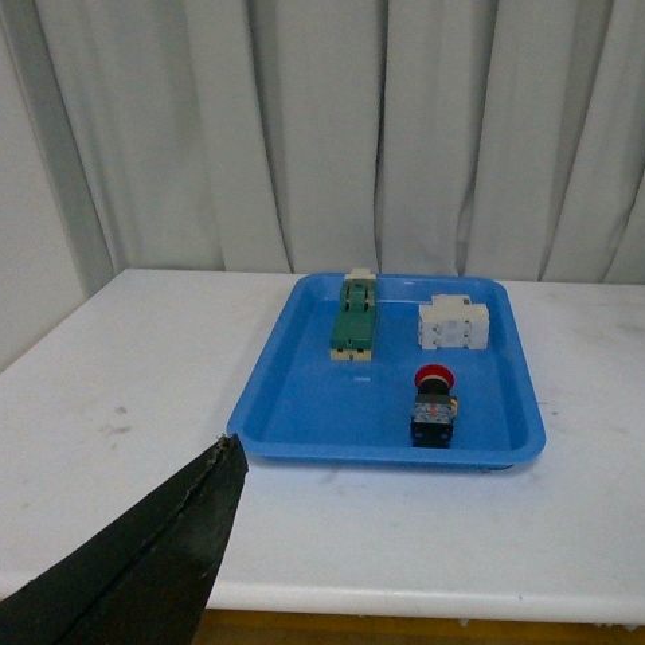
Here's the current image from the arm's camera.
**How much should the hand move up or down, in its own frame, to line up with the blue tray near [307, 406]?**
25.2 centimetres down

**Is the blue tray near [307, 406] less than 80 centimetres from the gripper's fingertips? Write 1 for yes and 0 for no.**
1

